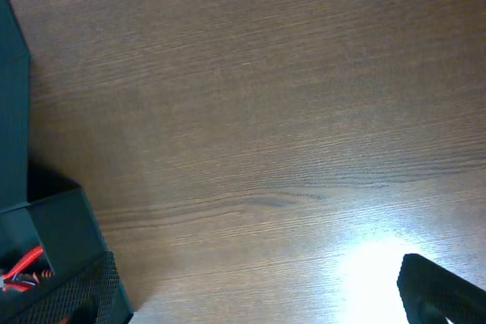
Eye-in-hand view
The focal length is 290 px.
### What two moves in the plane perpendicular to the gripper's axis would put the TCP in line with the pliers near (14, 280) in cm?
left: 30.0, then down: 21.0

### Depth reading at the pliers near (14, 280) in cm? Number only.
35.6

